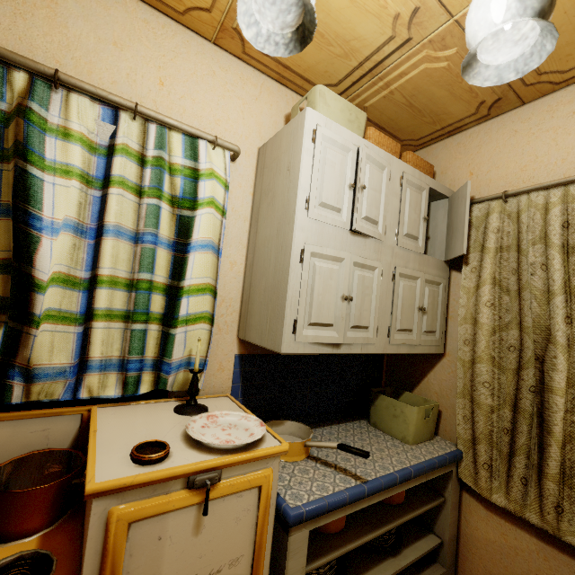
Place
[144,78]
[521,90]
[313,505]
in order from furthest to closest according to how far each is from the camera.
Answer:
[521,90] > [144,78] > [313,505]

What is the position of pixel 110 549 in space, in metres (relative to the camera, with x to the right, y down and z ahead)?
(-0.46, 0.68, 0.75)

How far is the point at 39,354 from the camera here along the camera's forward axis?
1071 mm

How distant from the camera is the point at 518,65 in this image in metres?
0.81

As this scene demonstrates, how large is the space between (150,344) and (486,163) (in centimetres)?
229

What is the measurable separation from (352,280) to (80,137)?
1328 mm

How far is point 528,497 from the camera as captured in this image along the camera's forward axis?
1456 millimetres

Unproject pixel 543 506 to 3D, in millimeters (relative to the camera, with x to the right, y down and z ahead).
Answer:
(1213, 1038, 1364)

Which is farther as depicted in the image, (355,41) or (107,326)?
(355,41)

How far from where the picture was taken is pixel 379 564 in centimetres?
149

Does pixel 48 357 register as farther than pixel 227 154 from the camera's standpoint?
No

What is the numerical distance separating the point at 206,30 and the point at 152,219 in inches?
41.2

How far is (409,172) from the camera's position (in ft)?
5.64

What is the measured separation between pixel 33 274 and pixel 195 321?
628 millimetres

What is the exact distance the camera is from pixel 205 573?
35.0 inches

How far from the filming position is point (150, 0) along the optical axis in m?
1.36

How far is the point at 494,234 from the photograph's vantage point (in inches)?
67.1

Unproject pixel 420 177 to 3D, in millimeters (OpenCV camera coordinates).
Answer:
(820, -681, 1778)

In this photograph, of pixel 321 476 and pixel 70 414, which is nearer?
pixel 70 414

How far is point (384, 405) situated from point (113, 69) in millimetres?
2341

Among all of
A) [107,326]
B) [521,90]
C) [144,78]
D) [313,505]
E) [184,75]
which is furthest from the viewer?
[521,90]

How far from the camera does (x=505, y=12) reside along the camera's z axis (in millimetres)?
710

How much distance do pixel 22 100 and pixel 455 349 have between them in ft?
8.23
